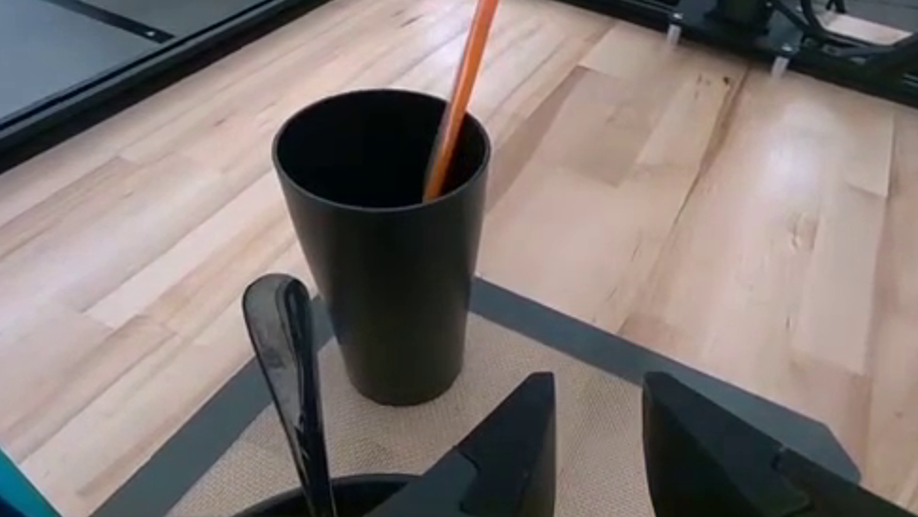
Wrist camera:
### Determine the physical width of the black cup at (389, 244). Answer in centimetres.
Approx. 6.8 centimetres.

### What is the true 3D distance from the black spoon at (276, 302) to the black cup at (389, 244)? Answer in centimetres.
Approx. 4.2 centimetres.

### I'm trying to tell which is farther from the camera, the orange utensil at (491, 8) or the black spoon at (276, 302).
The orange utensil.

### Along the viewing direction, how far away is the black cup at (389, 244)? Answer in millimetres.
Approx. 211 millimetres.

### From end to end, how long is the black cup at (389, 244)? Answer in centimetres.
Approx. 13.7 centimetres.

